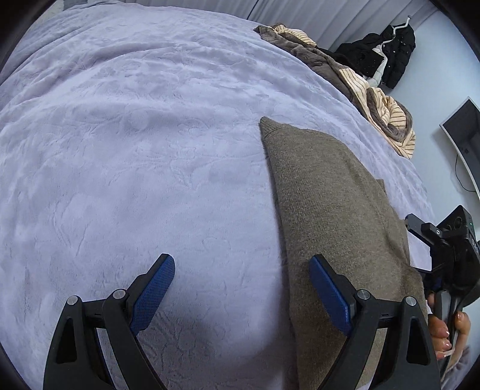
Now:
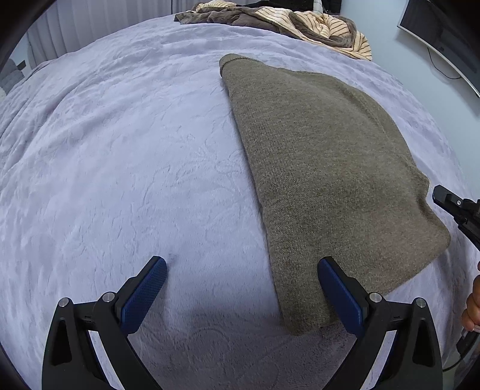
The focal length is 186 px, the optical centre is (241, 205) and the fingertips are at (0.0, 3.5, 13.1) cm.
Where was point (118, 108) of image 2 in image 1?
[201, 118]
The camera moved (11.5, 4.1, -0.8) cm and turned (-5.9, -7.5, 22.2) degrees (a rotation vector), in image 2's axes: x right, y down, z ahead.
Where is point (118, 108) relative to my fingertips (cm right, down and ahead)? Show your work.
Match in image 1: (201, 118)
Lens distortion: too large to triangulate
Depth: about 18.7 cm
Right of the camera: about -16.8 cm
Down from the camera: about -13.3 cm
Offset = (right, down, depth) - fingertips = (-16.8, -13.3, 18.7) - (0.0, 3.5, 13.1) = (-16.8, -16.8, 5.6) cm
Between the fingers? no
